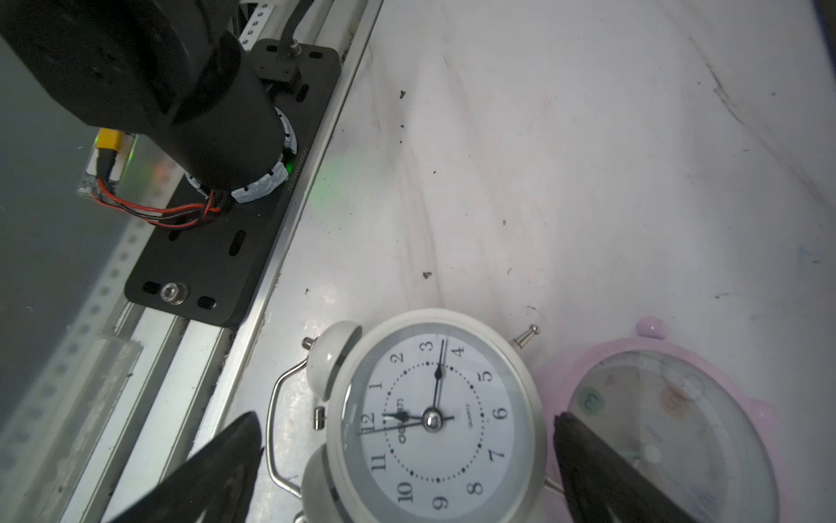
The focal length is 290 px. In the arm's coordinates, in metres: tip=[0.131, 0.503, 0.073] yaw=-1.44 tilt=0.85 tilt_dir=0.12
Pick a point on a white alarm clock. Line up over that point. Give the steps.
White alarm clock: at (453, 388)
Going straight down, the gripper lands at: (409, 424)
Offset right in the picture ≈ 0.016 m
Offset up in the picture ≈ 0.011 m
Picture right, in the arm's axes = (cos(yaw), sin(yaw)) = (cos(-1.44), sin(-1.44)) = (0.130, -0.991)
Picture up, in the arm's axes = (-sin(yaw), cos(yaw)) = (0.991, 0.130)
Move = offset right × picture right + offset up × picture up = 0.016 × (0.130, -0.991) + 0.011 × (0.991, 0.130) = (0.013, -0.014) m
New position = tip + move = (0.131, 0.503) + (0.013, -0.014) = (0.144, 0.489) m
Distance to move = √(0.013² + (-0.014)²) = 0.019 m
Lined up already (within 0.02 m)? 0.019 < 0.02, so yes
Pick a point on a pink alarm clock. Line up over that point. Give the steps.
Pink alarm clock: at (669, 421)
Going straight down, the gripper lands at: (409, 424)
Offset right in the picture ≈ 0.111 m
Offset up in the picture ≈ 0.001 m
Picture right, in the arm's axes = (cos(yaw), sin(yaw)) = (cos(-1.44), sin(-1.44)) = (0.130, -0.991)
Picture up, in the arm's axes = (-sin(yaw), cos(yaw)) = (0.991, 0.130)
Move = offset right × picture right + offset up × picture up = 0.111 × (0.130, -0.991) + 0.001 × (0.991, 0.130) = (0.015, -0.110) m
New position = tip + move = (0.131, 0.503) + (0.015, -0.110) = (0.146, 0.393) m
Distance to move = √(0.015² + (-0.110)²) = 0.111 m
Lined up already (within 0.02 m)? 0.111 ≥ 0.02, so no
